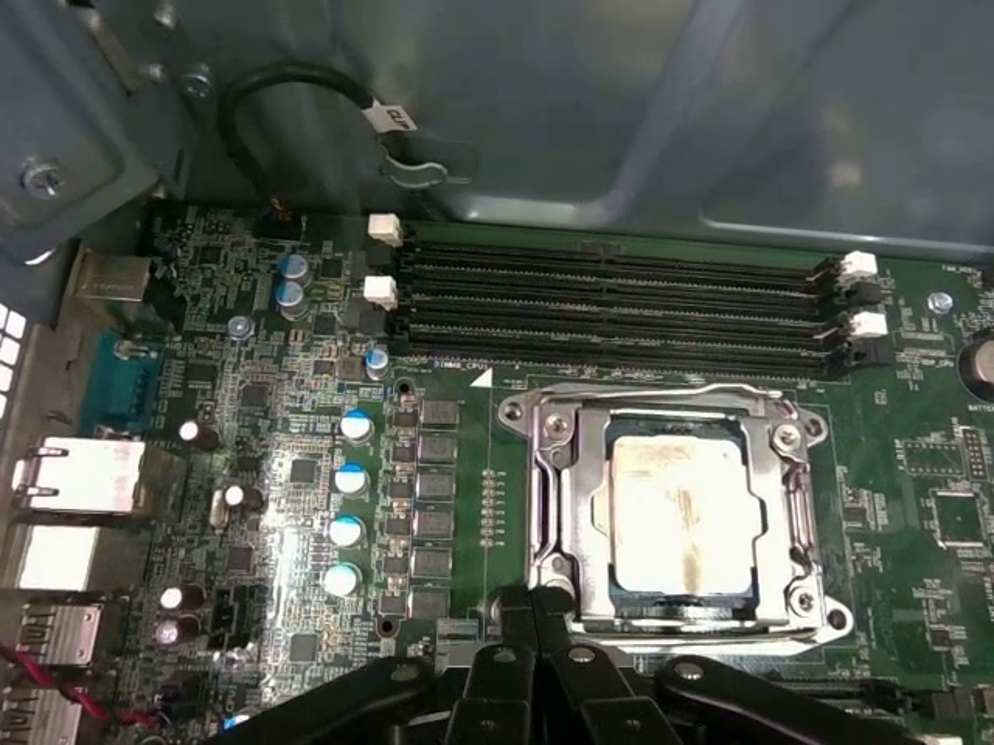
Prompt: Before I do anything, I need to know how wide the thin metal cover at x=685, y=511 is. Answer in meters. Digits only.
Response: 0.04

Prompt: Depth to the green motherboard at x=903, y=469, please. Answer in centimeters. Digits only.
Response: 19

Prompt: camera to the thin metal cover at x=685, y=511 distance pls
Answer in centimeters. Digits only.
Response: 17

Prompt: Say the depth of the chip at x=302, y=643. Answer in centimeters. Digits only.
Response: 16

